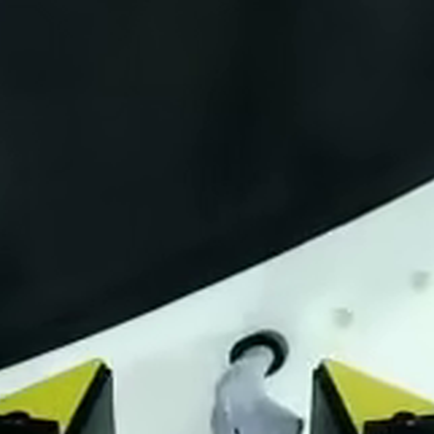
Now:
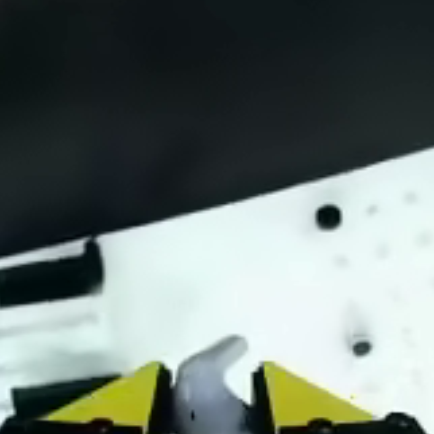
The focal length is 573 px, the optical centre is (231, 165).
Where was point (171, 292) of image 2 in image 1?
out of view
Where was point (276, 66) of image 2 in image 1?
[135, 71]
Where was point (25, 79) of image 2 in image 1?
out of view
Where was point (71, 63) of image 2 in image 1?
out of view
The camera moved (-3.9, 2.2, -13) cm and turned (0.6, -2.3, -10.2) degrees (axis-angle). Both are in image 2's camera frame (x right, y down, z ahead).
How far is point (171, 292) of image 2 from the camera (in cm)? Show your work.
Match in image 1: out of view, so can't triangulate
Estimated depth ≈ 26.7 cm
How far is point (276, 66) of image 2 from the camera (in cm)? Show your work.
Match in image 1: (135, 71)
Lens distortion: small
Corrected for the turn = (135, 71) rotated by (-0.6, 2.3, 10.2) degrees = (176, 64)
Disparity in x = 176 - 276 = -100 px
Pixels from centre = 176 - 231 = -55 px
Depth = (focal length · move right - pixels from centre · move ahead) / disparity = (573 · (-3.9) - (-55) · (-13)) / (-100) = (-2234.7 - 715) / (-100) = -2949.7 / (-100) = 29.5 cm
